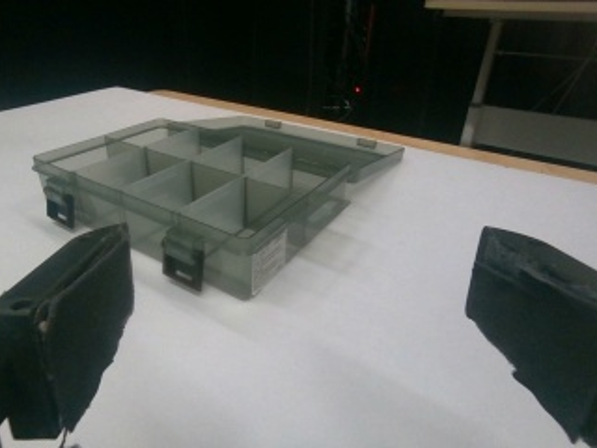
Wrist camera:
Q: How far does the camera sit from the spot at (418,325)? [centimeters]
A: Approximately 21.5 cm
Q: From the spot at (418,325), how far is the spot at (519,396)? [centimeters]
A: Approximately 5.1 cm
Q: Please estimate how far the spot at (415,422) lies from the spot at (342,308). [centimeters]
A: Approximately 6.9 cm
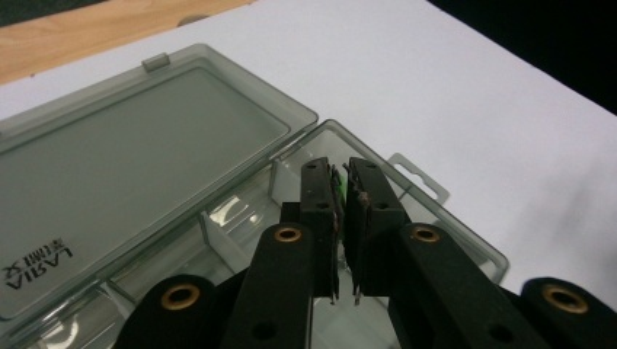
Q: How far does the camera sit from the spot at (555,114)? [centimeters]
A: Approximately 31.4 cm
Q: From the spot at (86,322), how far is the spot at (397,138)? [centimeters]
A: Approximately 23.1 cm
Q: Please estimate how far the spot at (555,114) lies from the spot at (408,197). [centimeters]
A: Approximately 24.1 cm
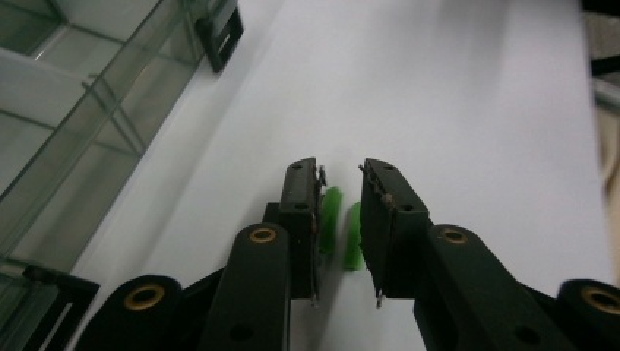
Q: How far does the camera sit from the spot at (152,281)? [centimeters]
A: Approximately 6.0 cm
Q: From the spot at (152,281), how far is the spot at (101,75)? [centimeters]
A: Approximately 5.9 cm
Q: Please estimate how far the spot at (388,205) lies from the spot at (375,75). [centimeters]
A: Approximately 9.9 cm
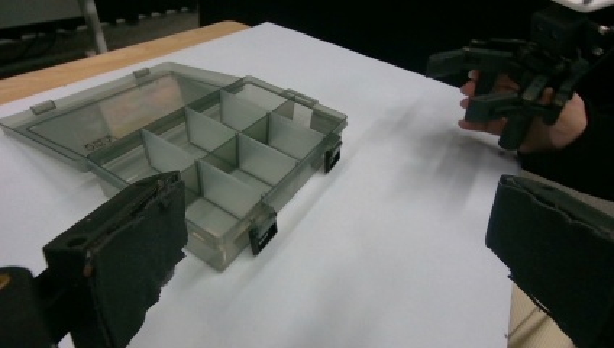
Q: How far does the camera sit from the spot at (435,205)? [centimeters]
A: Approximately 30.7 cm
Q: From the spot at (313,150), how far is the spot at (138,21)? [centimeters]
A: Approximately 256.2 cm
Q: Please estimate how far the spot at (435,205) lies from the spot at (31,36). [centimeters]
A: Approximately 240.2 cm
